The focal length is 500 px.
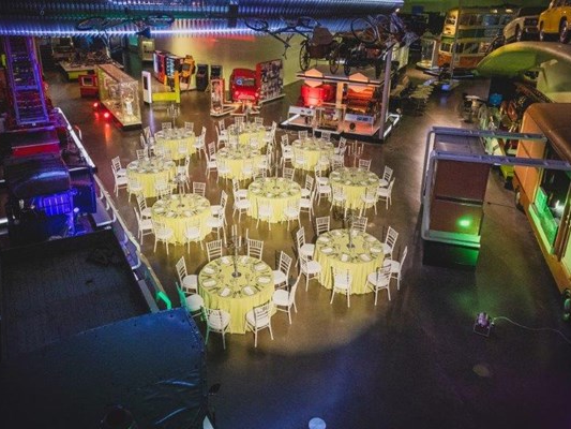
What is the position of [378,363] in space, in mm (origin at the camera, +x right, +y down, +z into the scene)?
(1419, 2259, 7683)

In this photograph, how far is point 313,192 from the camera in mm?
13037

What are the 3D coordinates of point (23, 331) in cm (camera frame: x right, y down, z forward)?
(-305, 136, 583)

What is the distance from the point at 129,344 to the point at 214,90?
1745 centimetres

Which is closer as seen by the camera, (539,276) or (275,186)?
(539,276)

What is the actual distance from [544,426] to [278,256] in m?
5.58

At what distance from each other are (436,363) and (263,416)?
2847 millimetres

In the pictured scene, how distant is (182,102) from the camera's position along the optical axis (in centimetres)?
2272

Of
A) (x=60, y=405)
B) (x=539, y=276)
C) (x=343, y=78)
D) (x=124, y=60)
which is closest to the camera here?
(x=60, y=405)

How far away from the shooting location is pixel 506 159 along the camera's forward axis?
8771 mm

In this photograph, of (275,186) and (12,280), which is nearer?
(12,280)

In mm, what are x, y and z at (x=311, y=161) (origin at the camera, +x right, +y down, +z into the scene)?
(758, -1562, 14850)

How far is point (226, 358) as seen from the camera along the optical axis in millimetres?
7716

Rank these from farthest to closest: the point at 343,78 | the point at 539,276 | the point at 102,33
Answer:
the point at 343,78 > the point at 539,276 > the point at 102,33

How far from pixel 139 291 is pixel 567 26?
594 inches

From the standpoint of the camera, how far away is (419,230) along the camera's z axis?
11.7 m

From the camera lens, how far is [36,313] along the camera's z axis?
6.17 metres

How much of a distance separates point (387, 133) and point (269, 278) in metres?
11.6

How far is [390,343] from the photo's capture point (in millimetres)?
8106

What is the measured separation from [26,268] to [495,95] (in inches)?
651

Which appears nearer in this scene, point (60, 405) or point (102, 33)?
point (60, 405)

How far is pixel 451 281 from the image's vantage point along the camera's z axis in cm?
983

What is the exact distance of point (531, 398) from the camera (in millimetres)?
7171
